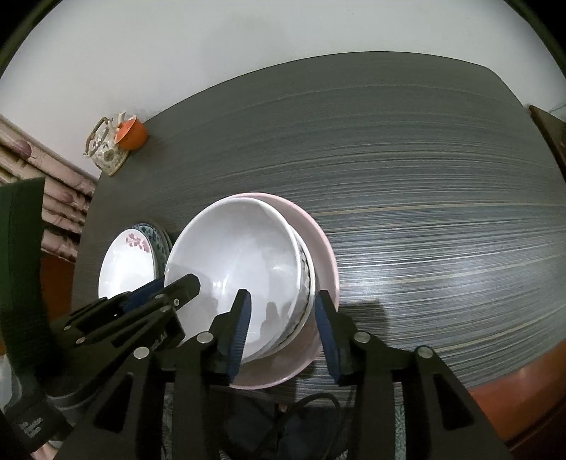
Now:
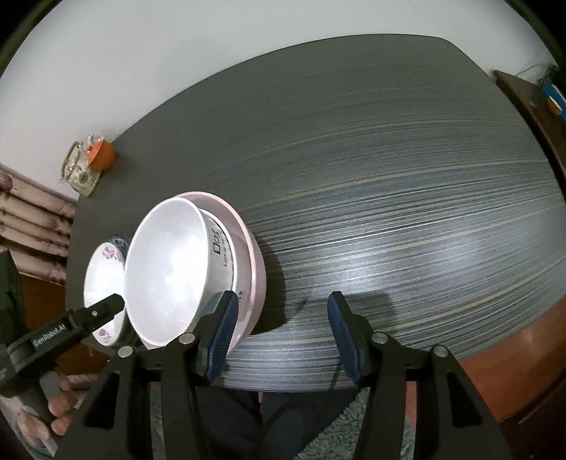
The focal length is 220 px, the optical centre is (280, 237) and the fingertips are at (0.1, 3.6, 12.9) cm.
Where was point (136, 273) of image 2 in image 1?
[179, 269]
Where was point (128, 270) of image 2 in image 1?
[171, 265]
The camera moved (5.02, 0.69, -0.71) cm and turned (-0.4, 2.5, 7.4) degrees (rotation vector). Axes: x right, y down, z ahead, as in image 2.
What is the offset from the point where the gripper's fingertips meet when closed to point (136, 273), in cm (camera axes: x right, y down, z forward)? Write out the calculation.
In image 1: (179, 269)
Lens distortion: too large to triangulate
Depth ≈ 15.6 cm
Right of the camera ≈ -12.4 cm
Down from the camera ≈ 3.1 cm
From the fingertips = (right, down, depth) − fingertips = (-12.4, 3.1, 15.6) − (0.1, 3.6, 12.9) = (-12.5, -0.5, 2.7) cm
Is that point where the fingertips would close? no
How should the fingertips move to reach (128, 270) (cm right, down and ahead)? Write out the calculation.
In image 1: (171, 265)
Lens distortion: too large to triangulate
Depth ≈ 15.2 cm
Right of the camera ≈ -13.0 cm
Down from the camera ≈ 2.8 cm
From the fingertips = (right, down, depth) − fingertips = (-13.0, 2.8, 15.2) − (0.1, 3.6, 12.9) = (-13.1, -0.8, 2.3) cm
Is that point where the fingertips would close? no
